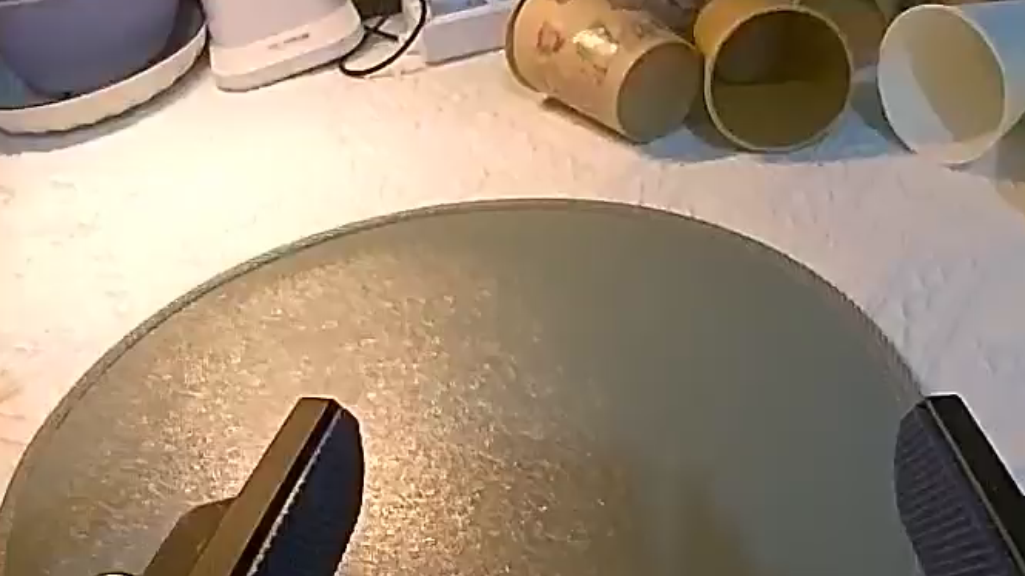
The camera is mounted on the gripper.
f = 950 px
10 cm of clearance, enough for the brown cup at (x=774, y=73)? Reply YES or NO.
YES

